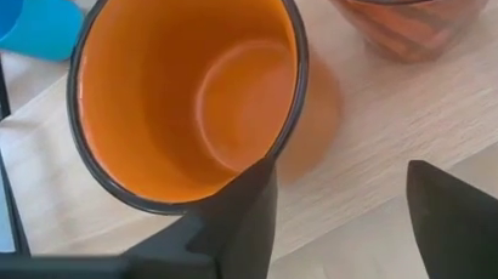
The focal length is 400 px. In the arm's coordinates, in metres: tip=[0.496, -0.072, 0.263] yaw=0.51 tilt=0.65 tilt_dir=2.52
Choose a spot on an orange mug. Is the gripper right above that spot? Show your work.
Orange mug: pixel (194, 91)
Where the gripper would land: (388, 199)
Error right in the picture ≈ -0.109 m
Error up in the picture ≈ 0.064 m
Picture right, in the arm's axes = (cos(yaw), sin(yaw)) = (cos(0.51), sin(0.51)) = (0.873, 0.488)
Picture up, in the arm's axes = (-sin(yaw), cos(yaw)) = (-0.488, 0.873)
Move = error right × picture right + error up × picture up = -0.109 × (0.873, 0.488) + 0.064 × (-0.488, 0.873) = (-0.126, 0.003) m
Target = tip + move = (0.496, -0.072) + (-0.126, 0.003) = (0.370, -0.069) m
Length of the move = √((-0.126)² + 0.003²) = 0.126 m
Lined up (within 0.02 m)? 0.126 ≥ 0.02, so no
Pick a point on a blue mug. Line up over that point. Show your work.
Blue mug: pixel (29, 23)
Where the gripper would land: (388, 199)
Error right in the picture ≈ -0.363 m
Error up in the picture ≈ 0.182 m
Picture right, in the arm's axes = (cos(yaw), sin(yaw)) = (cos(0.51), sin(0.51)) = (0.873, 0.488)
Picture up, in the arm's axes = (-sin(yaw), cos(yaw)) = (-0.488, 0.873)
Move = error right × picture right + error up × picture up = -0.363 × (0.873, 0.488) + 0.182 × (-0.488, 0.873) = (-0.406, -0.018) m
Target = tip + move = (0.496, -0.072) + (-0.406, -0.018) = (0.090, -0.090) m
Length of the move = √((-0.406)² + (-0.018)²) = 0.406 m
Lined up before moving (within 0.02 m)? 0.406 ≥ 0.02, so no
